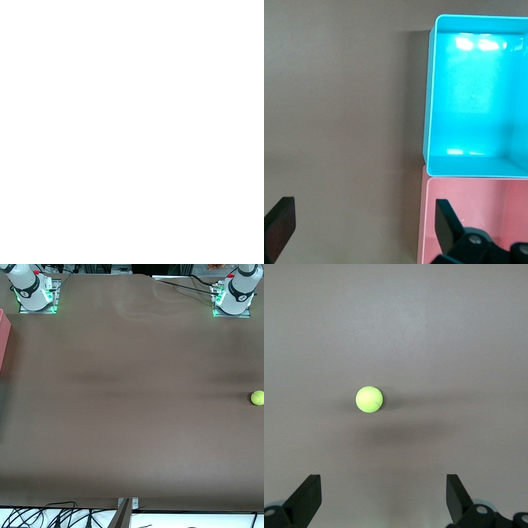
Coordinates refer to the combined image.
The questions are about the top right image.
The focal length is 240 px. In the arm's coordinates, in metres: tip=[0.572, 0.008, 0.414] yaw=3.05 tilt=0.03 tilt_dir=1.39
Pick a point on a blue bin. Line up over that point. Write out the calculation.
Blue bin: pixel (431, 91)
Where the gripper would land: (377, 116)
Error right in the image: about 0.110 m
Error up in the image: about 0.062 m
Image right, in the arm's axes = (cos(yaw), sin(yaw)) = (cos(3.05), sin(3.05)) = (-0.996, 0.091)
Image up, in the arm's axes = (-sin(yaw), cos(yaw)) = (-0.091, -0.996)
Move = error right * image right + error up * image up = 0.110 * (-0.996, 0.091) + 0.062 * (-0.091, -0.996) = (-0.115, -0.052) m
Target = tip + move = (0.572, 0.008) + (-0.115, -0.052) = (0.457, -0.044) m
Length of the move = sqrt((-0.115)^2 + (-0.052)^2) = 0.126 m
Already lined up (within 0.02 m)? 0.126 >= 0.02, so no
